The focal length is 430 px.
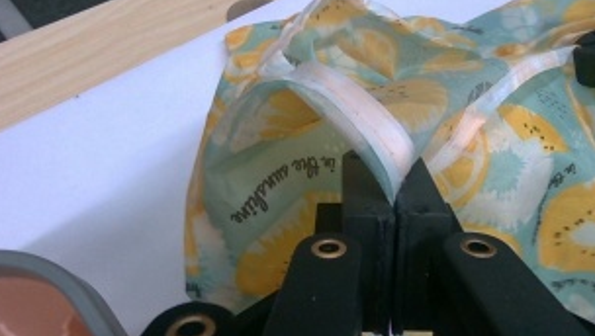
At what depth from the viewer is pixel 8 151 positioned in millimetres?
253

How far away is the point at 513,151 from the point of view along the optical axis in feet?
0.513

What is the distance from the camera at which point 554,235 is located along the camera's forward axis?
0.544 ft

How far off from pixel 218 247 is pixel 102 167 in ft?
0.429

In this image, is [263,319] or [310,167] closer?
[263,319]

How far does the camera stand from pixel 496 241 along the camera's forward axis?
7.1 centimetres

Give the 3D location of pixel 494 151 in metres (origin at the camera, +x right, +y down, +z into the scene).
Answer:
(0.075, -0.006, 0.154)

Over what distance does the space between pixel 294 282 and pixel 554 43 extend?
20.4 centimetres

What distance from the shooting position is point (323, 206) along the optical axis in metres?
0.095

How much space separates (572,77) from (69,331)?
0.788 ft

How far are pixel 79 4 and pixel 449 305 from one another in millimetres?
1580

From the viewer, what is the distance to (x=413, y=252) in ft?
0.264

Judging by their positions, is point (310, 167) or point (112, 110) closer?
point (310, 167)

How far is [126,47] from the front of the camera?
323mm

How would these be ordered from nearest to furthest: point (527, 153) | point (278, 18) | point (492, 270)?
point (492, 270)
point (527, 153)
point (278, 18)

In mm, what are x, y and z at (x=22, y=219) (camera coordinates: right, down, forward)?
(-140, 26, 233)

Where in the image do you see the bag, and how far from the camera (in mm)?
(552, 161), 162 mm

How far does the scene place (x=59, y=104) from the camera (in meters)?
0.273
